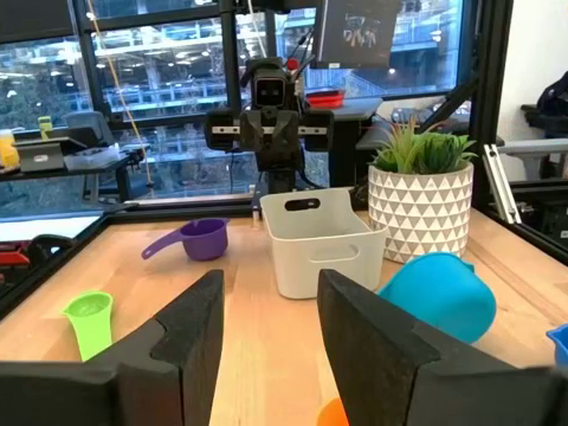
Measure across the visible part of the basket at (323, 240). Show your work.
Actual size ≈ 12.7 cm
Edge pixels: (273, 248), (385, 235)
Apparent size = sqrt((385 - 273)^2 + (248 - 235)^2) = 113 px
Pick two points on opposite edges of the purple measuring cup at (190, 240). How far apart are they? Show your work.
Actual size ≈ 10.3 cm
Edge pixels: (159, 240), (226, 240)
Apparent size = 226 - 159 = 67 px
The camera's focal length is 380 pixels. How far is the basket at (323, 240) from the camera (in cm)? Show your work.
Depth = focal length * actual size / apparent size = 380 * 12.7 / 113 = 42.7 cm
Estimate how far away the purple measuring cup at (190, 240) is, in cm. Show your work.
Depth = focal length * actual size / apparent size = 380 * 10.3 / 67 = 58.4 cm
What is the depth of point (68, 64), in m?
3.263
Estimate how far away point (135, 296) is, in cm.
51.0
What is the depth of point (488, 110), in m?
0.660
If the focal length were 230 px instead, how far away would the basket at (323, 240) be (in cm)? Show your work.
Depth = focal length * actual size / apparent size = 230 * 12.7 / 113 = 25.8 cm
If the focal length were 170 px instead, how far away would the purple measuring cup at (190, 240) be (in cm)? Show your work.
Depth = focal length * actual size / apparent size = 170 * 10.3 / 67 = 26.1 cm
